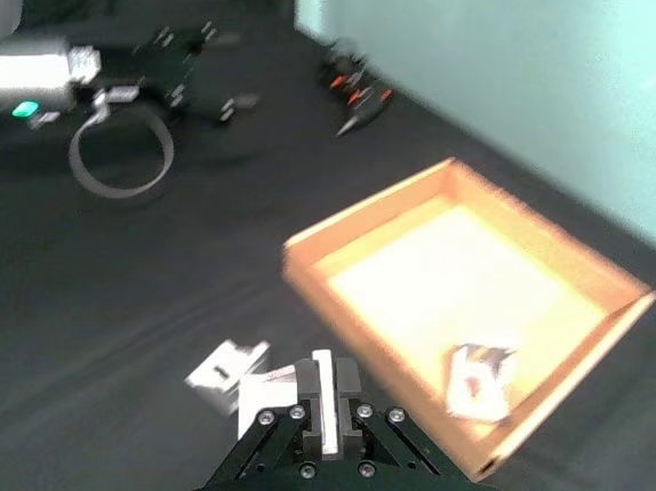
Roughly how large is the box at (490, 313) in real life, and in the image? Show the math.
Real size ≈ 20.1 cm
Edges: (373, 196), (569, 392)
Size in the image = √((569 - 373)² + (392 - 196)²) = 277 px
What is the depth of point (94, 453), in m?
0.268
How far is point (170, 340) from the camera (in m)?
0.326
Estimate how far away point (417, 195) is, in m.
0.441
